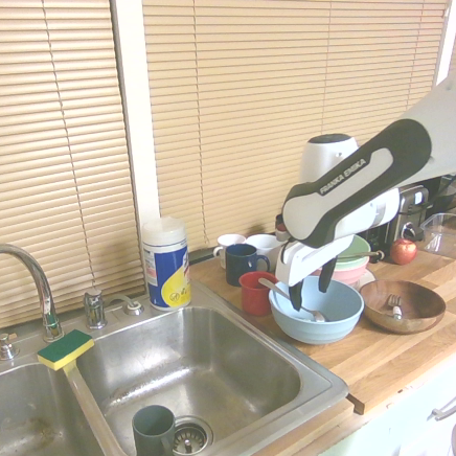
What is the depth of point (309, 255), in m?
0.76
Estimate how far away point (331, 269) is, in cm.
84.4
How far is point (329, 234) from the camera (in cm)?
58.7
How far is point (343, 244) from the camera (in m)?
0.82
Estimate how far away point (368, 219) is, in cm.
60.7
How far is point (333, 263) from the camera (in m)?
0.84
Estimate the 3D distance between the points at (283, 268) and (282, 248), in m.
0.04
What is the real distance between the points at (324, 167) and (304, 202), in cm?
11.5
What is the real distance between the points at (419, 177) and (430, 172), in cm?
1.2
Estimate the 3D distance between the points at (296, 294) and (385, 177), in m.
0.38
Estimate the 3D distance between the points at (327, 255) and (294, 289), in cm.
9.1
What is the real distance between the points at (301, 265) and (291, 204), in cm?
17.9
